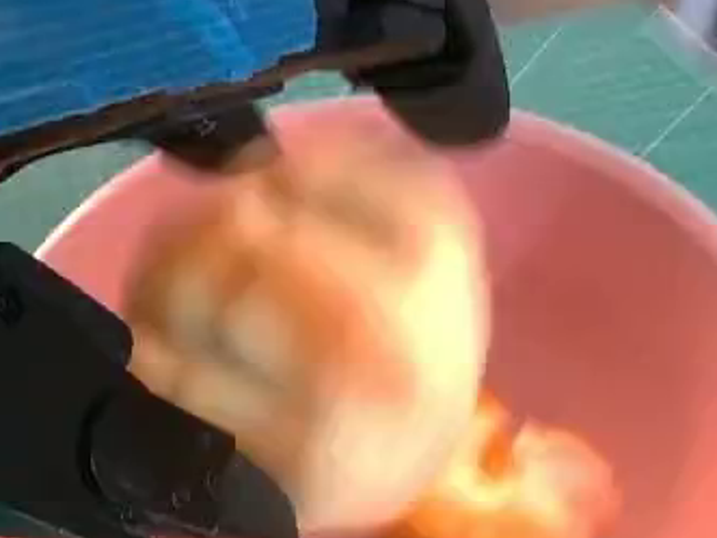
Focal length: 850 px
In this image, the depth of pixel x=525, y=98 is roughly 18.2 in.
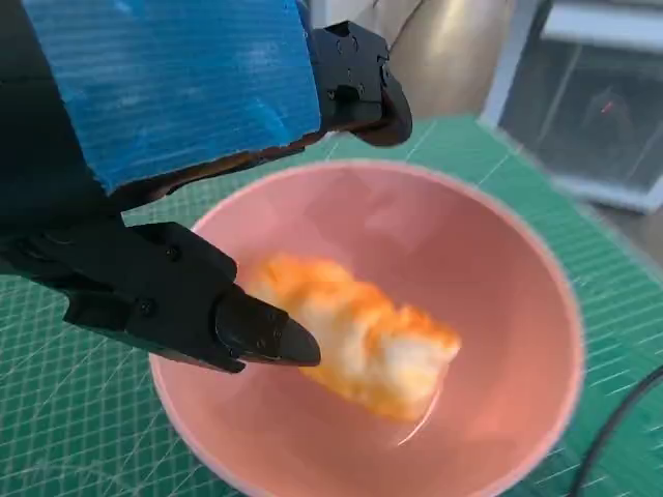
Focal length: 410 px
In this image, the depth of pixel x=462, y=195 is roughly 9.1 in.
